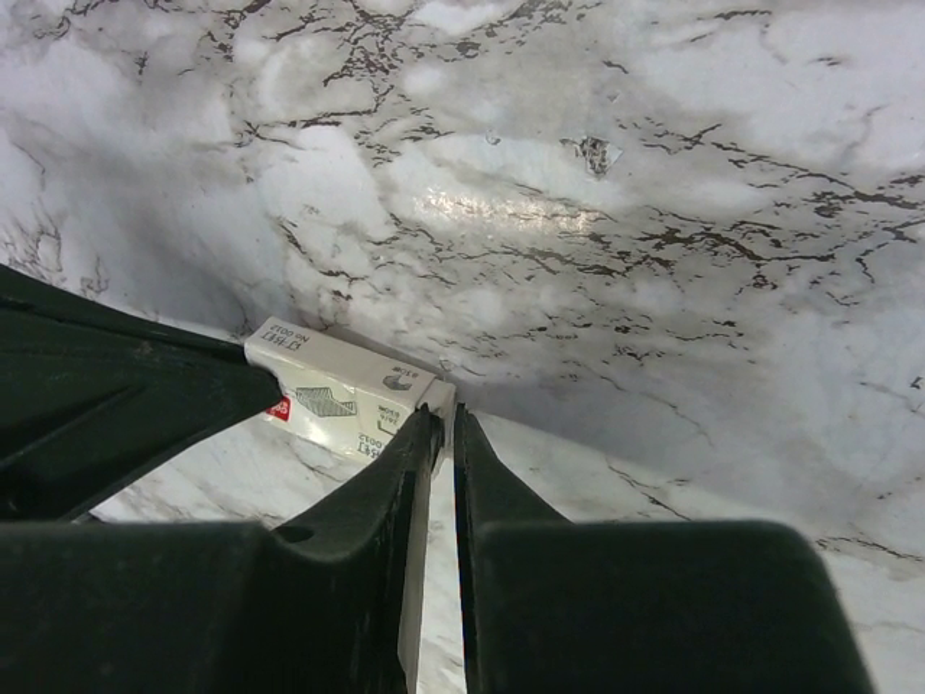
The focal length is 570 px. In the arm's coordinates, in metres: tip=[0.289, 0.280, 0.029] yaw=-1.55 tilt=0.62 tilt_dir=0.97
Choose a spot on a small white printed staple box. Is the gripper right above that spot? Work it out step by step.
Small white printed staple box: at (351, 396)
Spot straight below the gripper: (457, 410)
Gap right in the picture ≈ -0.027 m
Gap up in the picture ≈ 0.003 m
Picture right, in the arm's axes = (cos(yaw), sin(yaw)) = (cos(-1.55), sin(-1.55)) = (0.021, -1.000)
Picture up, in the arm's axes = (-sin(yaw), cos(yaw)) = (1.000, 0.021)
Move = gap right * picture right + gap up * picture up = -0.027 * (0.021, -1.000) + 0.003 * (1.000, 0.021) = (0.002, 0.027) m
Target = tip + move = (0.289, 0.280) + (0.002, 0.027) = (0.291, 0.307) m
Distance to move = sqrt(0.002^2 + 0.027^2) = 0.027 m
Lined up (within 0.02 m)? 0.027 >= 0.02, so no
